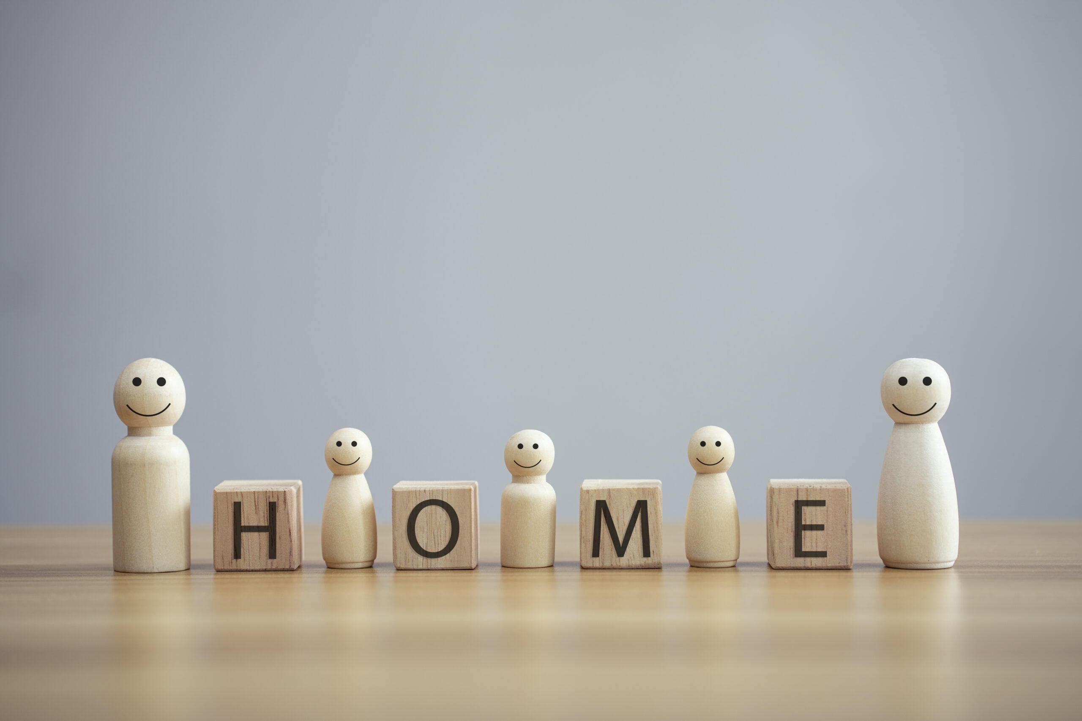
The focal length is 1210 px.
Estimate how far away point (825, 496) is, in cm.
42.1
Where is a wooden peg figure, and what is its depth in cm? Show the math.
Location: (149, 472)
Opposite edges: (149, 358), (151, 572)
Size in the image = √((151 - 149)² + (572 - 358)²) = 214 px
Physical size ≈ 7.6 cm
Depth = focal length · physical size / size in the image = 1210 · 7.6 / 214 = 43.0 cm
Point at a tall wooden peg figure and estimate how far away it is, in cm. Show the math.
Location: (916, 470)
Opposite edges: (914, 358), (919, 567)
Size in the image = √((919 - 914)² + (567 - 358)²) = 209 px
Physical size ≈ 7.3 cm
Depth = focal length · physical size / size in the image = 1210 · 7.3 / 209 = 42.3 cm
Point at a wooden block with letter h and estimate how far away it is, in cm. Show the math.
Location: (259, 526)
Opposite edges: (236, 569), (280, 481)
Size in the image = √((280 - 236)² + (569 - 481)²) = 98 px
Physical size ≈ 3.5 cm
Depth = focal length · physical size / size in the image = 1210 · 3.5 / 98 = 43.2 cm
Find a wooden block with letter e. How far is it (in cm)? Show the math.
Location: (808, 524)
Opposite edges: (792, 480), (826, 567)
Size in the image = √((826 - 792)² + (567 - 480)²) = 93 px
Physical size ≈ 3.3 cm
Depth = focal length · physical size / size in the image = 1210 · 3.3 / 93 = 42.9 cm
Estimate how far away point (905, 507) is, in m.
0.417
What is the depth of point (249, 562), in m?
0.429
